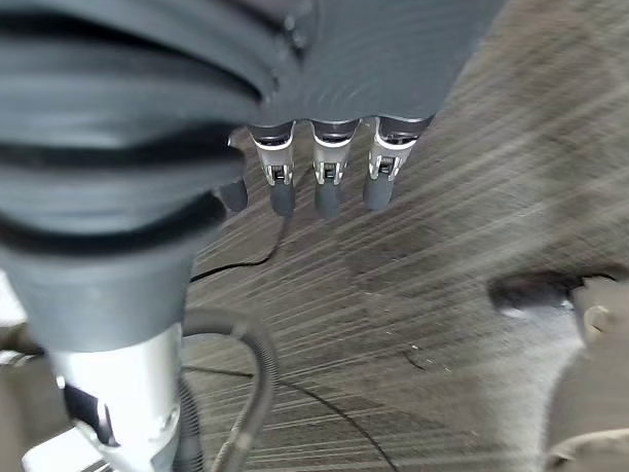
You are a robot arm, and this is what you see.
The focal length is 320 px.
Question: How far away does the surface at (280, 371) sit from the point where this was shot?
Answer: 71.8 centimeters

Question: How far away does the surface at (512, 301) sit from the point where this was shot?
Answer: 51.3 centimeters

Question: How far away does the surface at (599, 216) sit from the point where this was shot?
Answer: 47.6 centimeters

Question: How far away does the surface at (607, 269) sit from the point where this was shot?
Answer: 48.0 centimeters

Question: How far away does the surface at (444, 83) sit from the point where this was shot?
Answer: 9.1 centimeters

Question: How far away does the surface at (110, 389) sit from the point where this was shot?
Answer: 6.3 centimeters

